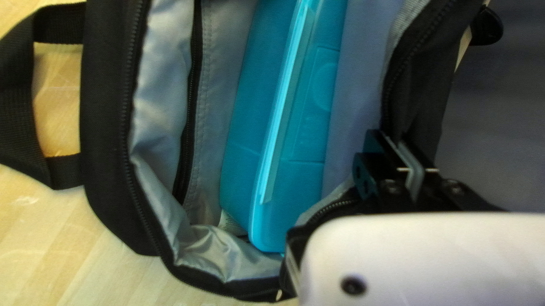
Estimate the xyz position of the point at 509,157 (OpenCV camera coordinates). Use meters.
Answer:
(0.500, 0.019, 0.613)

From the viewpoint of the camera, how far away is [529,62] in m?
0.625

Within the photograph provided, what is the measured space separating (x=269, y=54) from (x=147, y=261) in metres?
0.214

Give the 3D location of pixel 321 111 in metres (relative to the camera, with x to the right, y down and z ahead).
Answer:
(0.042, -0.029, 0.228)

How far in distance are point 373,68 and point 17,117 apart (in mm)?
221

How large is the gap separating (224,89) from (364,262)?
0.676 feet

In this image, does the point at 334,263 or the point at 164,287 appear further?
the point at 164,287

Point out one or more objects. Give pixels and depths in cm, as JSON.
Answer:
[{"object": "teal lunch box", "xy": [301, 119], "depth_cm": 22.1}]

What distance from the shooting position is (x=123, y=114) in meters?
0.150

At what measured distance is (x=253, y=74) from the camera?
0.246 metres

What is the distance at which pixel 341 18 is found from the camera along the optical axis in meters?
0.216

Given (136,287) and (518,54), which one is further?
(518,54)

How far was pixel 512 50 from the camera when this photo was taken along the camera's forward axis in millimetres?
650

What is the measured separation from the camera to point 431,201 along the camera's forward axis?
0.393 feet

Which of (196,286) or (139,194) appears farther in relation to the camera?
(196,286)

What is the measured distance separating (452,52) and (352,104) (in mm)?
66

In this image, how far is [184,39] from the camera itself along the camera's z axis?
162 millimetres

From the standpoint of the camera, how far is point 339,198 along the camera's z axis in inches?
5.95
